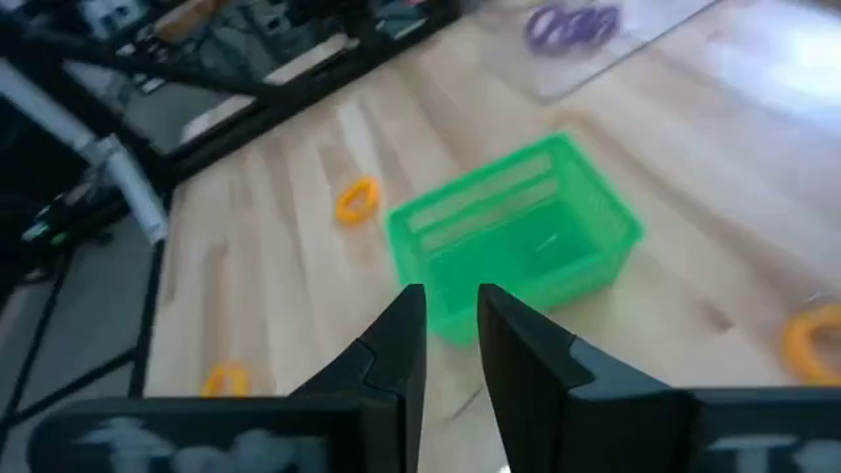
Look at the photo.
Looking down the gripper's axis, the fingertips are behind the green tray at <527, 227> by 23 cm.
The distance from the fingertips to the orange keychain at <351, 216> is 34 cm.
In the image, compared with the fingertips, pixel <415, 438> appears lower.
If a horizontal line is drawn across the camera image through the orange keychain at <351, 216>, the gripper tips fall below it.
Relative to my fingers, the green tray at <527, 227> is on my right.
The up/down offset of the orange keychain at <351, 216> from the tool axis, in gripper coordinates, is 8 cm down.
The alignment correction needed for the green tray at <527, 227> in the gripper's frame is 8 cm right and 6 cm down.
